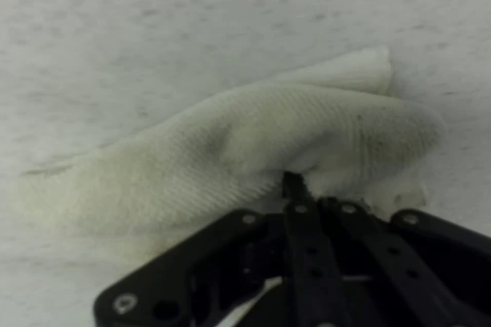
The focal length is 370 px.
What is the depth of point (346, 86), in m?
0.155
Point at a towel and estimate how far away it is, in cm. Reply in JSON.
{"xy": [310, 122], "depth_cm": 14.5}
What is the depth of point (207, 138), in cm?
14.7
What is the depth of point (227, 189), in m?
0.153
